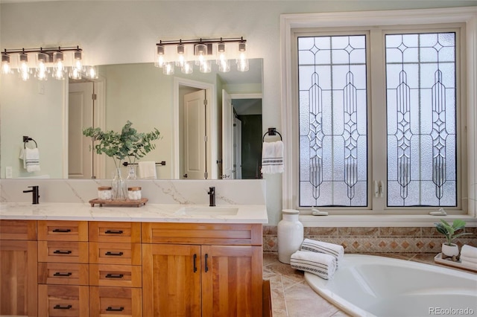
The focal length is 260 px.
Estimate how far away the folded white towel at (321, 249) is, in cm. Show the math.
Edges: (303, 239), (342, 257)
True span: about 30.5 cm
Span in pixels = sqrt((342 - 303)^2 + (257 - 239)^2) = 43 px
Distance from the camera = focal length * true span / span in pixels = 260 * 30.5 / 43 = 184.4 cm
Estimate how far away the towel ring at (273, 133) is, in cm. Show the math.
Edges: (262, 136), (282, 136)
True span: about 16.7 cm
Span in pixels = 282 - 262 = 20 px
Distance from the camera = focal length * true span / span in pixels = 260 * 16.7 / 20 = 217.1 cm
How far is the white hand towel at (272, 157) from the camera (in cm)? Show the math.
Edges: (272, 141), (272, 174)
True span: about 25.8 cm
Span in pixels = 174 - 141 = 33 px
Distance from the camera = focal length * true span / span in pixels = 260 * 25.8 / 33 = 203.3 cm
